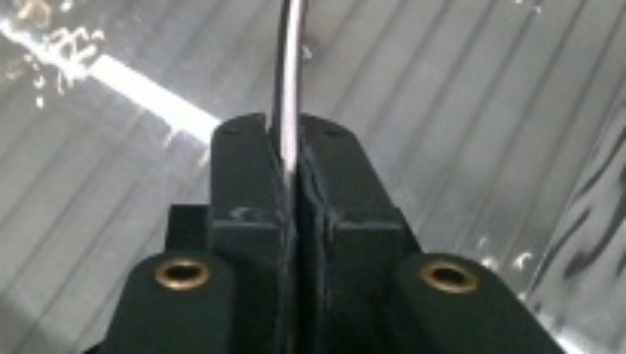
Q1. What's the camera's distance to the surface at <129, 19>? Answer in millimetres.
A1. 168 millimetres.

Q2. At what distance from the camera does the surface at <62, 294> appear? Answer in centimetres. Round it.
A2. 15 centimetres.

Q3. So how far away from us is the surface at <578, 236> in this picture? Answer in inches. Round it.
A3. 6 inches.

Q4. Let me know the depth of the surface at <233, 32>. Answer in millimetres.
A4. 172 millimetres.

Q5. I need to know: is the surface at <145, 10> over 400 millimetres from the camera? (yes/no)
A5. No.

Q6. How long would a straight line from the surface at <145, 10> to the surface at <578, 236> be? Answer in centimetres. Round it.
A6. 12 centimetres.

